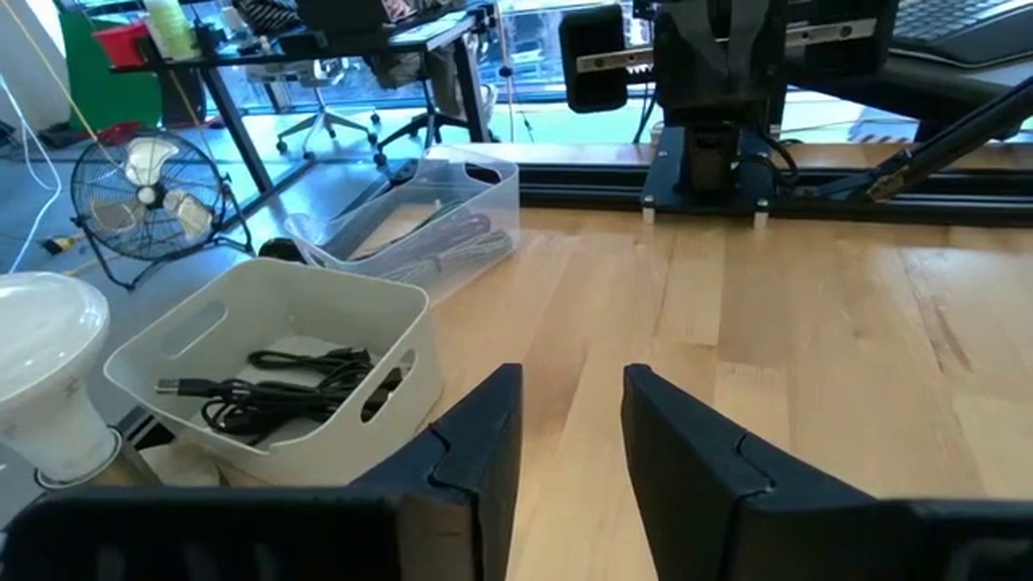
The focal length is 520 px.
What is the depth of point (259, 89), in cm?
366.5
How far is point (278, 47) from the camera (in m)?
1.934
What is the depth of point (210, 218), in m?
2.344
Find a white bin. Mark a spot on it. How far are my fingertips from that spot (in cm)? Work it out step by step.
Where the fingertips would meet: pixel (569, 387), depth ≈ 11.0 cm
White bin: pixel (278, 305), depth ≈ 45.1 cm
Ahead = object depth − fingertip depth = 45.1 − 11.0 = 34.1 cm
Right of the fingertips ≈ -22.1 cm
Down from the fingertips ≈ -1.0 cm
Straight-line distance = √(ahead² + right² + down²) = √(34.1² + (-22.1)² + (-1.0)²) = 40.6 cm
